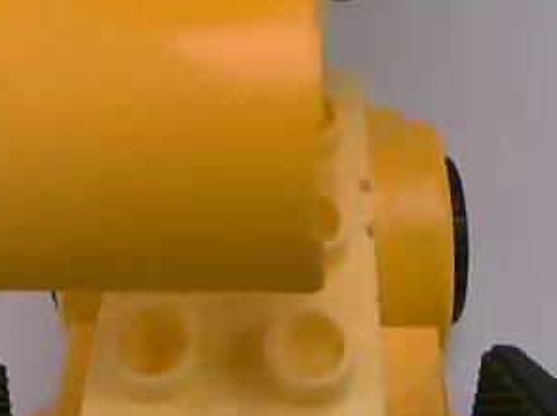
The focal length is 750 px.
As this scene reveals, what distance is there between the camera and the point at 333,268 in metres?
0.081

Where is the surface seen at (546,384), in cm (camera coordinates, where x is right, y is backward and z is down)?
(2.9, -8.5, 1.9)

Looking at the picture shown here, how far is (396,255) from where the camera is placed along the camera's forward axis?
102 mm

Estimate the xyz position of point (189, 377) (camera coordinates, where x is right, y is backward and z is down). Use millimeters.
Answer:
(-9, -75, 17)

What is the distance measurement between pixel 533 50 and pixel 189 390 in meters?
0.123

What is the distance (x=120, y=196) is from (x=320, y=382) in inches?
1.13

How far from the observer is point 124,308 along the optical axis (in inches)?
2.93

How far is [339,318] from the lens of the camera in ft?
0.252

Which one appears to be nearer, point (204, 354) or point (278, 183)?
point (278, 183)

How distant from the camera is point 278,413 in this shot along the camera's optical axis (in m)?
0.073

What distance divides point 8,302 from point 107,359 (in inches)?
2.51

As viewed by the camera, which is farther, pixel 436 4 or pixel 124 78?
pixel 436 4

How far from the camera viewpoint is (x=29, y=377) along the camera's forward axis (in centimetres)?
12.4

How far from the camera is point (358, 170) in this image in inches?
3.51

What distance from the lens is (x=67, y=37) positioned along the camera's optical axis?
0.183 ft

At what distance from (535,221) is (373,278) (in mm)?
68
